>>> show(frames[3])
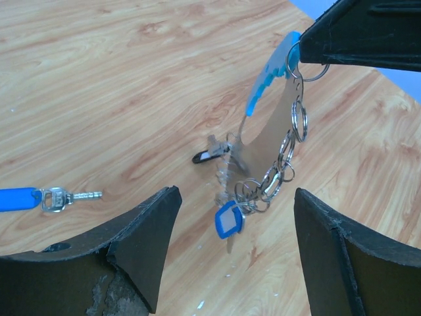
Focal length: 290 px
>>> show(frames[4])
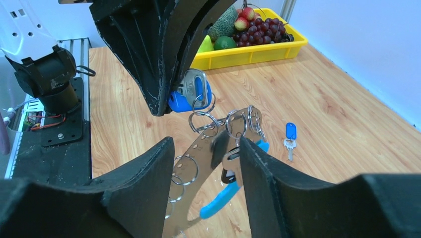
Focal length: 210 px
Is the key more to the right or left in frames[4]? Right.
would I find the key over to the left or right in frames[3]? Left.
